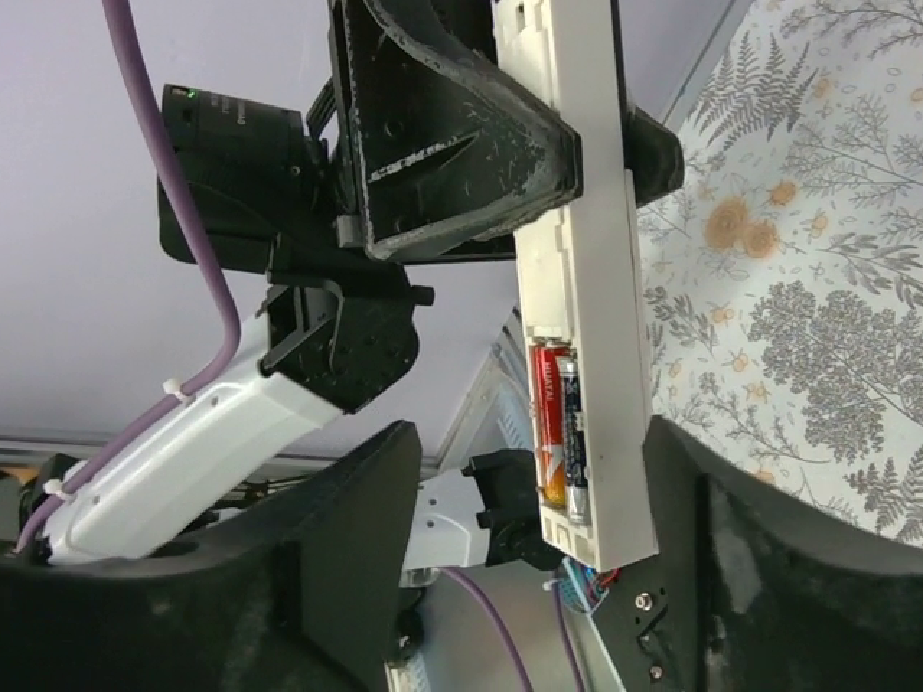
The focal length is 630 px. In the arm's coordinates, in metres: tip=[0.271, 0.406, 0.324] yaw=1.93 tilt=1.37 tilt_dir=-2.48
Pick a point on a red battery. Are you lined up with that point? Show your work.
Red battery: at (548, 388)
Spot straight below the gripper: (577, 435)
Gap right in the picture ≈ -0.008 m
Gap up in the picture ≈ 0.014 m
Picture right, in the arm's axes = (cos(yaw), sin(yaw)) = (cos(1.93), sin(1.93)) = (-0.352, 0.936)
Picture up, in the arm's axes = (-sin(yaw), cos(yaw)) = (-0.936, -0.352)
Move = gap right * picture right + gap up * picture up = -0.008 * (-0.352, 0.936) + 0.014 * (-0.936, -0.352) = (-0.010, -0.012) m
New position = tip + move = (0.271, 0.406) + (-0.010, -0.012) = (0.261, 0.394) m
Distance to move = sqrt((-0.010)^2 + (-0.012)^2) = 0.016 m
Lined up (within 0.02 m)? 0.016 < 0.02, so yes
